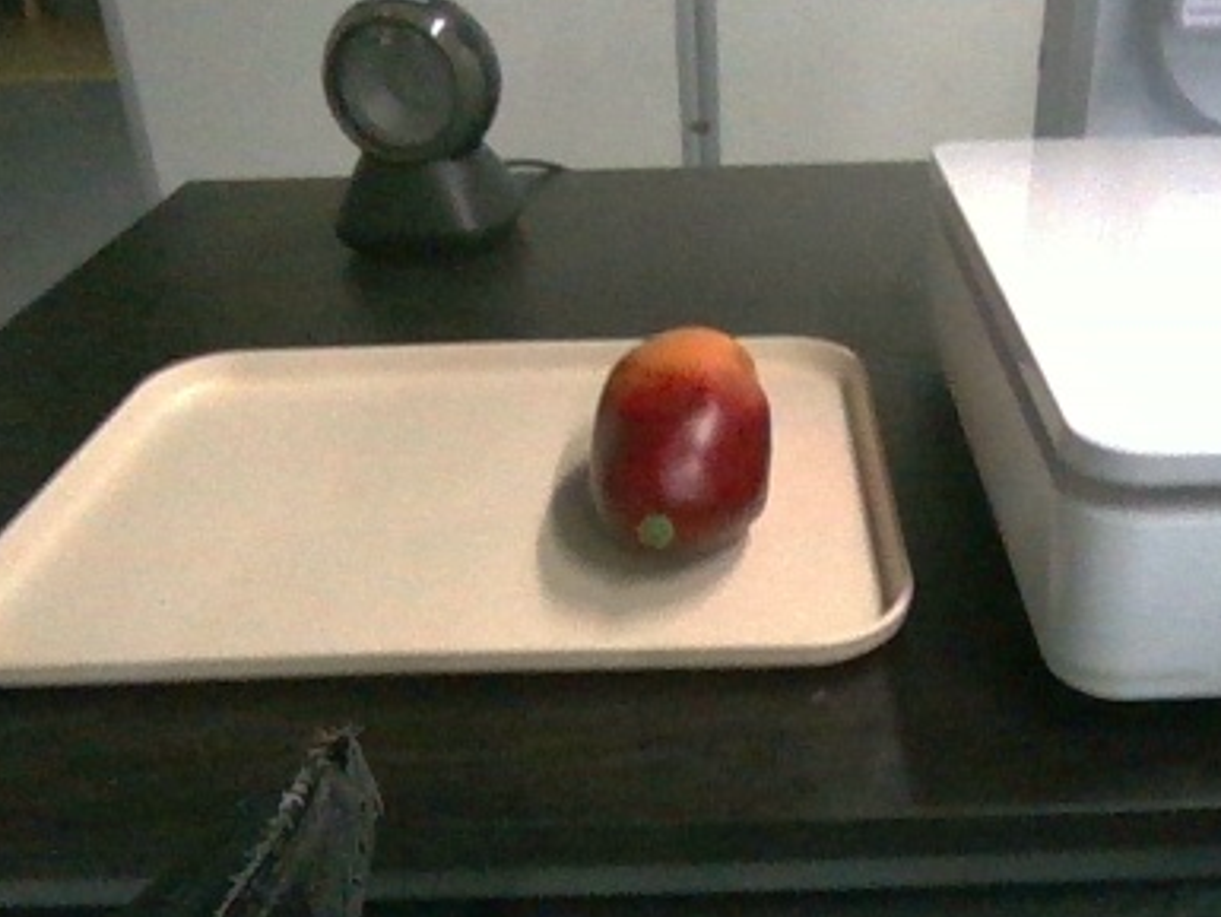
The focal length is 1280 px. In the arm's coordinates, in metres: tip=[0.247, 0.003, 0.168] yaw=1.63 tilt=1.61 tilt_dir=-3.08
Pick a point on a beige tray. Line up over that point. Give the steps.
Beige tray: at (271, 506)
Spot straight below the gripper: below the picture
Gap right in the picture ≈ -0.192 m
Gap up in the picture ≈ 0.331 m
Picture right, in the arm's axes = (cos(yaw), sin(yaw)) = (cos(1.63), sin(1.63)) = (-0.059, 0.998)
Picture up, in the arm's axes = (-sin(yaw), cos(yaw)) = (-0.998, -0.059)
Move = gap right × picture right + gap up × picture up = -0.192 × (-0.059, 0.998) + 0.331 × (-0.998, -0.059) = (-0.319, -0.211) m
New position = tip + move = (0.247, 0.003) + (-0.319, -0.211) = (-0.072, -0.208) m
Distance to move = √((-0.319)² + (-0.211)²) = 0.382 m
Lined up before moving (within 0.02 m)? 0.382 ≥ 0.02, so no
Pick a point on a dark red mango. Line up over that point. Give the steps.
Dark red mango: at (683, 448)
Spot straight below the gripper: below the picture
Gap right in the picture ≈ -0.037 m
Gap up in the picture ≈ 0.284 m
Picture right, in the arm's axes = (cos(yaw), sin(yaw)) = (cos(1.63), sin(1.63)) = (-0.059, 0.998)
Picture up, in the arm's axes = (-sin(yaw), cos(yaw)) = (-0.998, -0.059)
Move = gap right × picture right + gap up × picture up = -0.037 × (-0.059, 0.998) + 0.284 × (-0.998, -0.059) = (-0.281, -0.054) m
New position = tip + move = (0.247, 0.003) + (-0.281, -0.054) = (-0.034, -0.051) m
Distance to move = √((-0.281)² + (-0.054)²) = 0.286 m
Lined up before moving (within 0.02 m)? 0.286 ≥ 0.02, so no
